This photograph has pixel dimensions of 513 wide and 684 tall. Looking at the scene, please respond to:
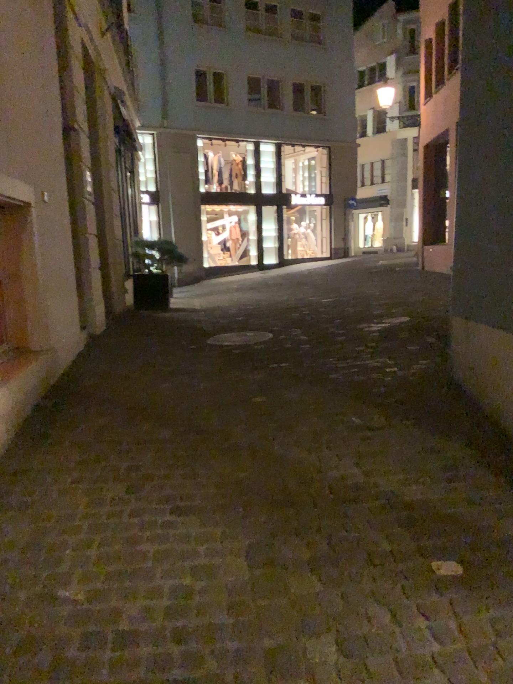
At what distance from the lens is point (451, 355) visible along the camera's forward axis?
3.89 metres

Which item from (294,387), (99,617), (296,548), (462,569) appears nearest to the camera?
(99,617)

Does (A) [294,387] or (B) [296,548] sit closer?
(B) [296,548]

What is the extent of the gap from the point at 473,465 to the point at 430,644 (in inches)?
49.7

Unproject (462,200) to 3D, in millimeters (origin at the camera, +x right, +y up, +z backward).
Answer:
(1311, 849, -3600)

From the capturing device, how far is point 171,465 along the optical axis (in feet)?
9.66

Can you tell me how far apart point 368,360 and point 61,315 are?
8.25 feet

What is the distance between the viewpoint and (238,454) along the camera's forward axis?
3.06 m

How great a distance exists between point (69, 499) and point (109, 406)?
1.19 m

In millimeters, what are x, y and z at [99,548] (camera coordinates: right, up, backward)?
(-616, -840, -2238)

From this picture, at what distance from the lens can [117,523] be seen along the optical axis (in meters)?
2.40

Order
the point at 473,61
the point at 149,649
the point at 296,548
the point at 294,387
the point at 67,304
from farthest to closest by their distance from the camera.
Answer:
1. the point at 67,304
2. the point at 294,387
3. the point at 473,61
4. the point at 296,548
5. the point at 149,649

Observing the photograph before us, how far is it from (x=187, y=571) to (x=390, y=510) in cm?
93

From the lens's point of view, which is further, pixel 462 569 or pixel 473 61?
pixel 473 61

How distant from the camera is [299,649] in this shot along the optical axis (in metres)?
1.77

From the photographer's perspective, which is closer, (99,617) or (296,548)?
(99,617)

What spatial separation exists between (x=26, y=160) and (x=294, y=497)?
279 centimetres

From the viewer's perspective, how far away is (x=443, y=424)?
330 cm

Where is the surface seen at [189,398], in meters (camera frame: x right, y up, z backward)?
(-0.45, -0.44, -3.91)

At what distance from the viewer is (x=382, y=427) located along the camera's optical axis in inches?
130

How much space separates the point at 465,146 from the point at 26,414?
3.15 metres

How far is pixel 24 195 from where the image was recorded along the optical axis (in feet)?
12.0

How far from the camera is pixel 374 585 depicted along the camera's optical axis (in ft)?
6.63
